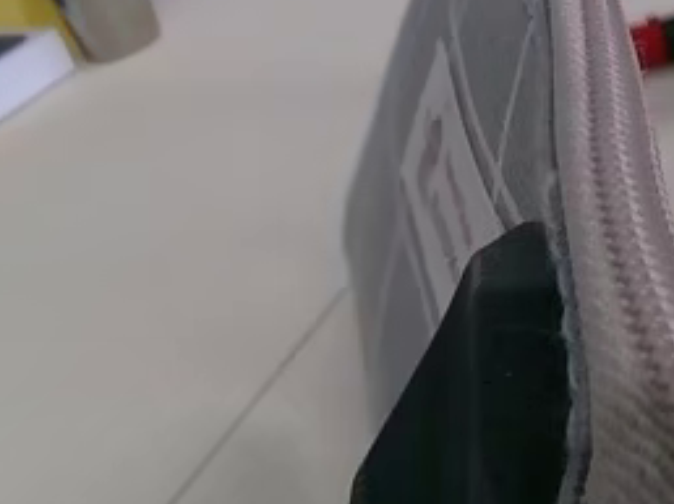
Prompt: the depth at the point at (296, 398)?
Response: around 0.288 m

Prompt: Is the point at (105, 92) at a shallower depth than the point at (562, 361)? Yes or no?
Response: no

Prompt: How far is the point at (424, 241) beyond the point at (636, 359) as seen from the camera?
Response: around 0.104 m

